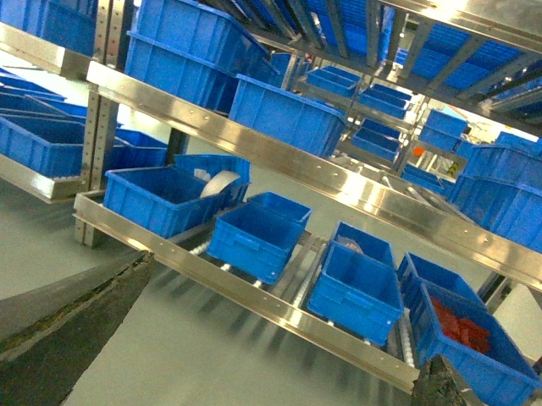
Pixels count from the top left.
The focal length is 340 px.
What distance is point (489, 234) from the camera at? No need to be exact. The depth is 97 centimetres.
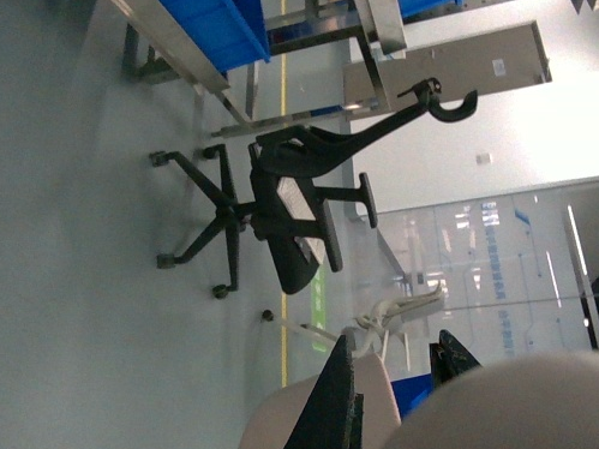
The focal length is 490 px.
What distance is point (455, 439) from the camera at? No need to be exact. The depth is 7 centimetres.
